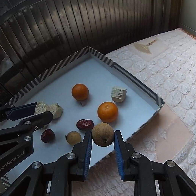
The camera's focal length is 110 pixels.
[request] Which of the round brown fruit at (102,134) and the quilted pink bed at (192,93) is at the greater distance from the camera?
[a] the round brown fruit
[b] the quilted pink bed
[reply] [b] the quilted pink bed
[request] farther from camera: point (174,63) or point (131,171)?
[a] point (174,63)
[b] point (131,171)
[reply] [a] point (174,63)
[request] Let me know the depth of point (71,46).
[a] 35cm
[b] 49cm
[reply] [a] 35cm
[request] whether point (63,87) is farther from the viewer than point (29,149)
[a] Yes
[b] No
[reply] [a] Yes
